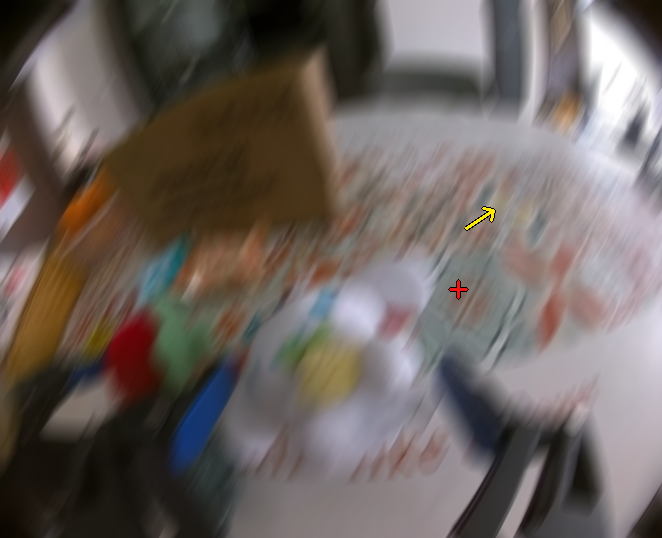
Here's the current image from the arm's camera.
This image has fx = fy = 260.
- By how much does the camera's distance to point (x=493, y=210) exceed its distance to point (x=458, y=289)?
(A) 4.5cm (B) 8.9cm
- A
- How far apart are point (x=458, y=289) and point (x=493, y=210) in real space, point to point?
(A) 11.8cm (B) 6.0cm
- A
